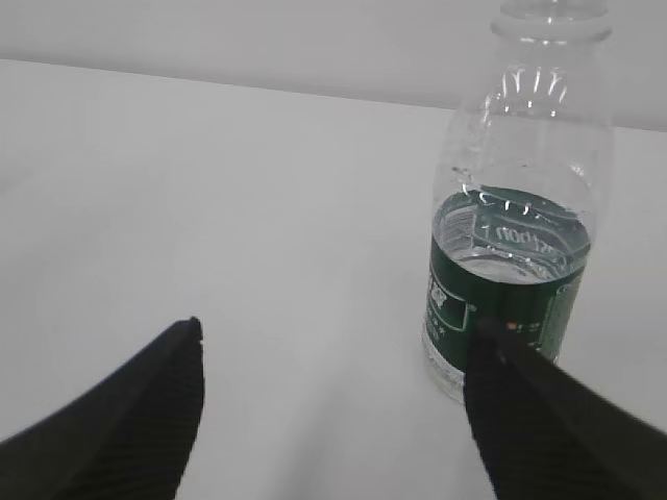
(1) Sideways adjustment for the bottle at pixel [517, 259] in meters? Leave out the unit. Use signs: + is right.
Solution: +0.065
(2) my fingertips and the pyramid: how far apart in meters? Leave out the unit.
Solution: no pyramid in this image
